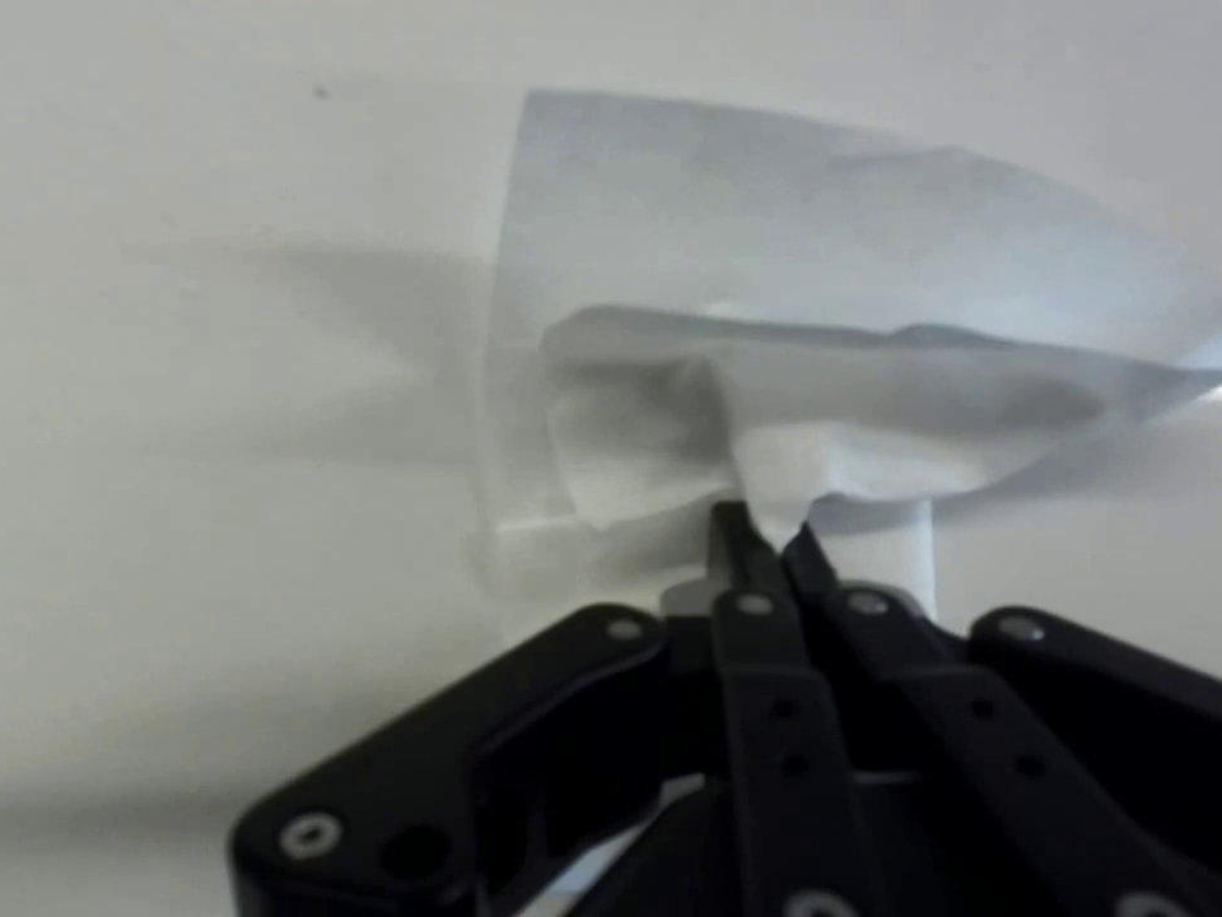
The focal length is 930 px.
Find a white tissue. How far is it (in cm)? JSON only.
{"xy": [822, 310], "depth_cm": 15.7}
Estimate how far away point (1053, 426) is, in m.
0.169
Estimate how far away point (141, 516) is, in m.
0.151
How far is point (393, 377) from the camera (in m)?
0.154
